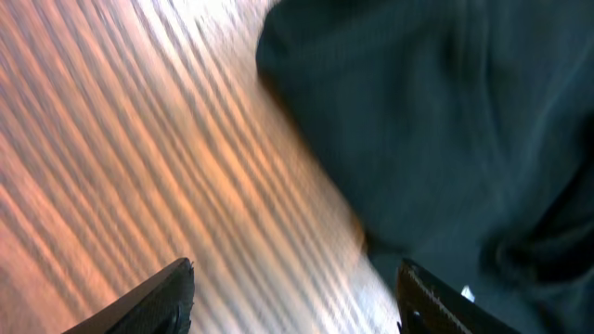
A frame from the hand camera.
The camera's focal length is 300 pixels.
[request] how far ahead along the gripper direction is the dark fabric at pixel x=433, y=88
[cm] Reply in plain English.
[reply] To be level with the dark fabric at pixel x=433, y=88, the gripper must still advance 6.5 cm.
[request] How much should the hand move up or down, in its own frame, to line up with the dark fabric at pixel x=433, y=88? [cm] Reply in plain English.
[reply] In the gripper frame, the vertical correction needed to align with the dark fabric at pixel x=433, y=88 is 4.5 cm up.
